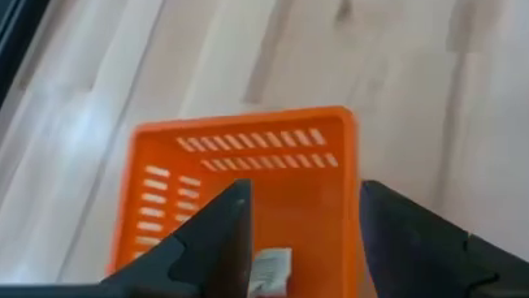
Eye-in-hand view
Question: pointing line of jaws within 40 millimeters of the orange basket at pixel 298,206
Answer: no

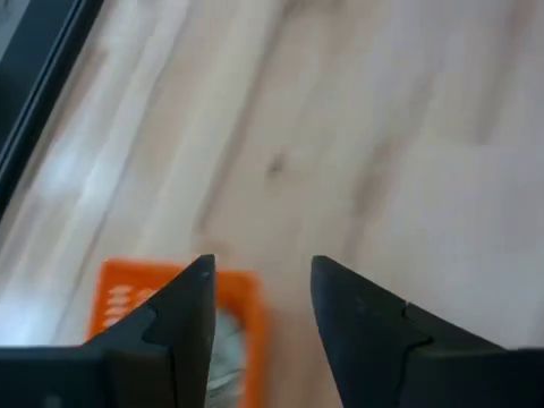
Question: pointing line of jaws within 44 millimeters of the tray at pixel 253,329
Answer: no

